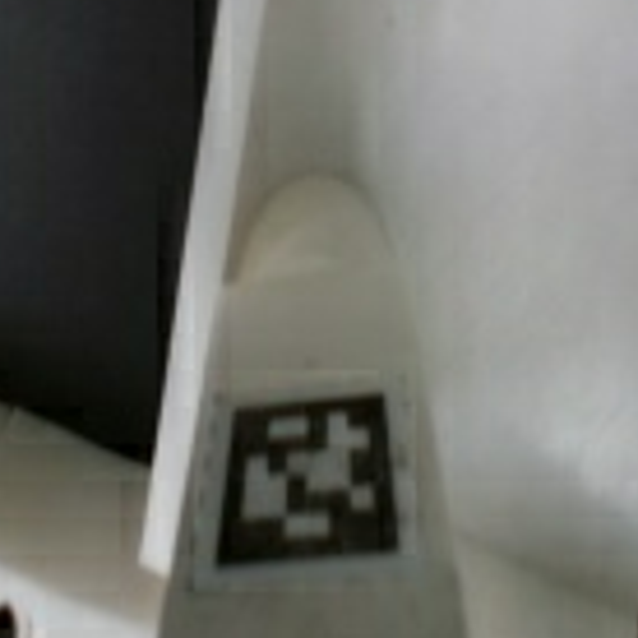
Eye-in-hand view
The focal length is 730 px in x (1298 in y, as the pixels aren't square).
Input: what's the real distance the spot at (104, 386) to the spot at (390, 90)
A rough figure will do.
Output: 7 cm.
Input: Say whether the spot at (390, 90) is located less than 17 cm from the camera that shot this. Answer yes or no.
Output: Yes.
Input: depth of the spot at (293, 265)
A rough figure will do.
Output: 12 cm.
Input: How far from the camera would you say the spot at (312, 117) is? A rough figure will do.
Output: 14 cm.
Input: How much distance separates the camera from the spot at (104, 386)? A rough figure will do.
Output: 15 cm.
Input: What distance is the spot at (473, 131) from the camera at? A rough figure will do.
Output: 14 cm.
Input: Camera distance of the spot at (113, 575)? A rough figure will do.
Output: 14 cm.
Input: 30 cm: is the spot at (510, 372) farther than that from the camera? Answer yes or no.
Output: No.
